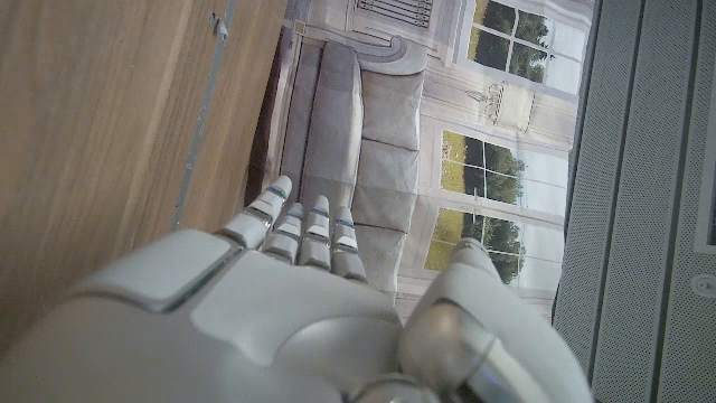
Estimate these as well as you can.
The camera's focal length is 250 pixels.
Prompt: quick q: pixel [237, 28] farther from cam than pixel [576, 290]? Write 1 for yes and 0 for no.
Response: 0

Prompt: quick q: pixel [488, 165] farther from cam than pixel [329, 186]? Write 1 for yes and 0 for no.
Response: 1

Prompt: quick q: pixel [147, 168] farther from cam than pixel [79, 262]? Write 1 for yes and 0 for no.
Response: 1

Prompt: depth from camera for pixel [567, 99]
Response: About 72.5 centimeters

Prompt: What's the length of the vector from pixel [329, 186] to pixel [237, 28]?
Response: About 30.8 centimeters

